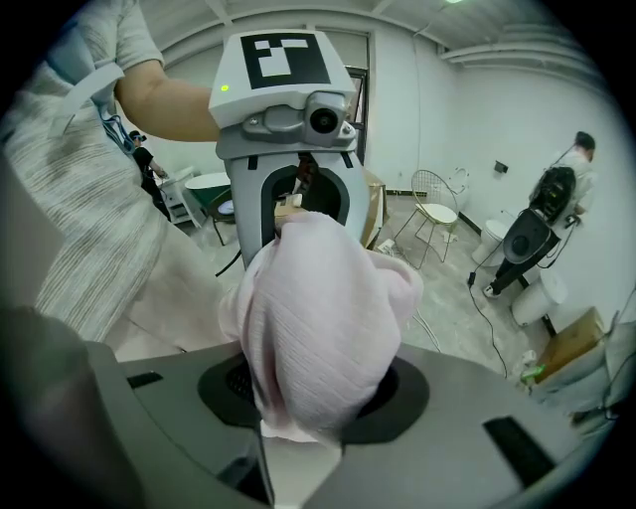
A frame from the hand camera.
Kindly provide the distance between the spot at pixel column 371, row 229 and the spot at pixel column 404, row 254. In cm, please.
57.8 cm

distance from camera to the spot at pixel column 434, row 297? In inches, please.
40.7 in

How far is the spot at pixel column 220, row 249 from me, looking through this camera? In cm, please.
154.6 cm

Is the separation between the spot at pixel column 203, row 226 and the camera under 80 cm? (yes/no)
No

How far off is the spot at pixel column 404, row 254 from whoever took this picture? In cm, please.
138.9 cm

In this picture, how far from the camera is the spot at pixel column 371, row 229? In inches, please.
44.1 in

